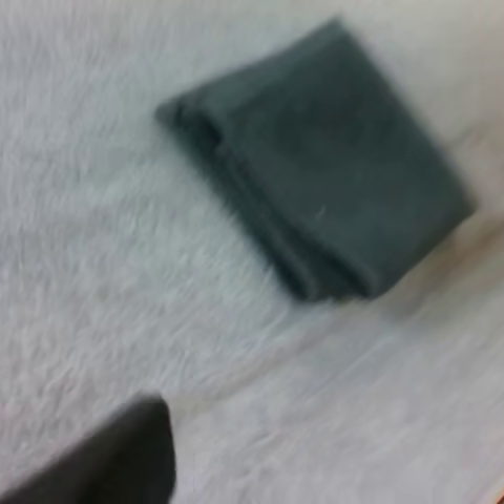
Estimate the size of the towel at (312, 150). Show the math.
Actual size: about 14.0 cm
Endpoints: (248, 67), (406, 272)
Size in the image = sqrt((406 - 248)^2 + (272 - 67)^2) = 259 px
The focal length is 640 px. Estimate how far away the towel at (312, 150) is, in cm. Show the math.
Depth = focal length * actual size / size in the image = 640 * 14.0 / 259 = 34.6 cm
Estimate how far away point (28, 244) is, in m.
0.27
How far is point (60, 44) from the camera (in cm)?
31.7
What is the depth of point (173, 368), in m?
0.28
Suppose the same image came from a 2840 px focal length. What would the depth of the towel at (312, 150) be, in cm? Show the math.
Depth = focal length * actual size / size in the image = 2840 * 14.0 / 259 = 153.5 cm
